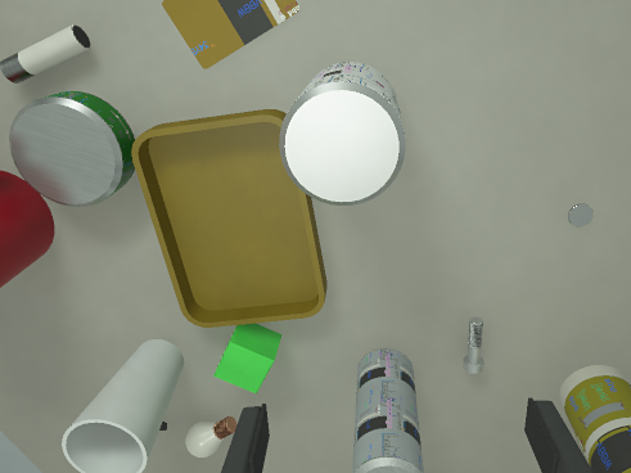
Tell me the distance between the camera and the cube at (248, 356). A rough figure will do. Don't use digits. Answer: forty-six centimetres
I want to know how far the tray at (231, 220) is from the camera. A rough figure will do. Don't use digits. Answer: forty-five centimetres
From where the camera sits, does the can at (343, 135) lie nearer than the spot at (523, 190)? Reply YES or NO. Answer: YES
Which of the card at (231, 4) and the spot at (514, 306) is the camera farther from? Answer: the spot at (514, 306)
Which is farther out, the spot at (68, 61) or the spot at (467, 462)? Answer: the spot at (467, 462)
What's the spatial distance between the cube at (248, 356) and the can at (343, 135)? A rough figure will do. Don't use digits. Answer: twenty-four centimetres
what's the real distance the tray at (231, 220) to the spot at (68, 61)
A rough figure will do. Don't use digits. Answer: seventeen centimetres
Checking: how far is the coin at (580, 215) from the card at (231, 4)? A rough figure will do. Don't use digits. Answer: thirty-one centimetres
